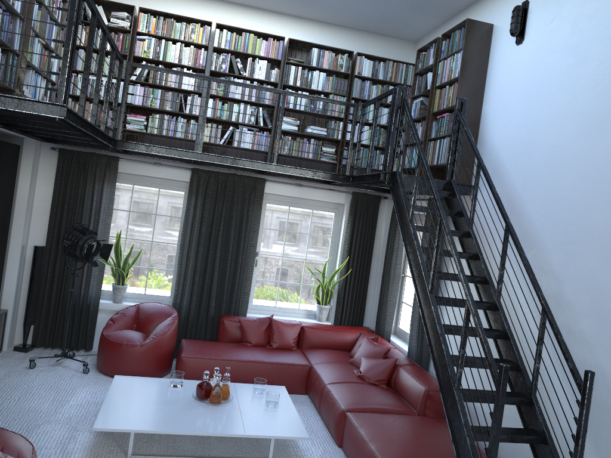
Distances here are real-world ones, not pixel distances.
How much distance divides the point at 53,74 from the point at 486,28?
399 cm

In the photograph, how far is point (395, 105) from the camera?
5.01m

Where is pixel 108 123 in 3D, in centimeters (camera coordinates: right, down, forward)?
(-230, -98, 619)

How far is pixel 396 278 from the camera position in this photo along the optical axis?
659cm

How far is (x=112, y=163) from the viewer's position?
250 inches

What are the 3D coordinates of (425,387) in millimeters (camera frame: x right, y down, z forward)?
(1111, 1659, 4885)

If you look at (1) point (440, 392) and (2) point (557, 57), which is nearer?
(1) point (440, 392)

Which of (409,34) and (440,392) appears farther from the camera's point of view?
(409,34)

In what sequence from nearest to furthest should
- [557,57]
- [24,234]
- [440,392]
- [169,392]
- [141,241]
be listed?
[440,392]
[557,57]
[169,392]
[24,234]
[141,241]

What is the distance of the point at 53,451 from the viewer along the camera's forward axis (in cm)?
398

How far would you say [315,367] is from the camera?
230 inches

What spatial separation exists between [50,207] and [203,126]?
220 cm

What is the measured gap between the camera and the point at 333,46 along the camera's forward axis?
22.9ft

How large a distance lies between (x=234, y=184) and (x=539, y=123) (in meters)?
3.67

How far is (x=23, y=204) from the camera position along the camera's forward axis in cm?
602

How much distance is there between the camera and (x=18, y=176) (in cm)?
596

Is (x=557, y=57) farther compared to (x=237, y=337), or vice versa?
(x=237, y=337)

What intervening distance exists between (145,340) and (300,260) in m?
2.27

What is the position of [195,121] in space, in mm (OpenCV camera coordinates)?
(-1380, -1084, 6627)

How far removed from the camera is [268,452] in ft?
14.0

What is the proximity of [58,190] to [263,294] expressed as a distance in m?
2.83

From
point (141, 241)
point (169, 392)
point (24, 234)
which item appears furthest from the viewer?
point (141, 241)

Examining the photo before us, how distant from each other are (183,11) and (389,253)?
13.1ft
